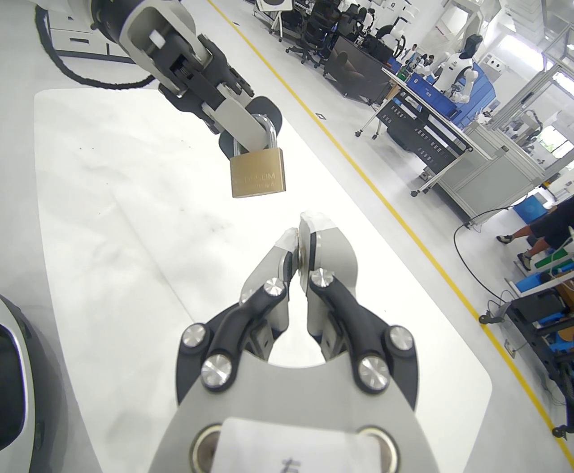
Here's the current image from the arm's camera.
Camera distance of the padlock located at (258, 172)?
(a) 2.5 centimetres (b) 9.6 centimetres (c) 4.9 centimetres (d) 18.7 centimetres
d
Camera distance of the table located at (111, 232)?
(a) 30.0 centimetres (b) 20.0 centimetres
a
Camera distance of the spot at (364, 13)?
(a) 396.6 centimetres (b) 661.5 centimetres
a
Camera distance of the spot at (227, 221)?
(a) 96.8 centimetres (b) 38.8 centimetres (c) 61.3 centimetres
b
Camera distance of the spot at (439, 76)?
(a) 57.9 centimetres (b) 272.2 centimetres (c) 125.5 centimetres (d) 26.7 centimetres
b
Camera distance of the spot at (382, 10)?
(a) 125.3 centimetres (b) 219.2 centimetres (c) 670.2 centimetres (d) 383.3 centimetres
d
How far away does the spot at (215, 225) sit from the point where this was shot?
(a) 37.3 centimetres (b) 62.9 centimetres (c) 22.2 centimetres
a
Determine whether the spot at (480, 267) is positioned at a distance of less than 400 centimetres from the camera.
(a) No (b) Yes
b
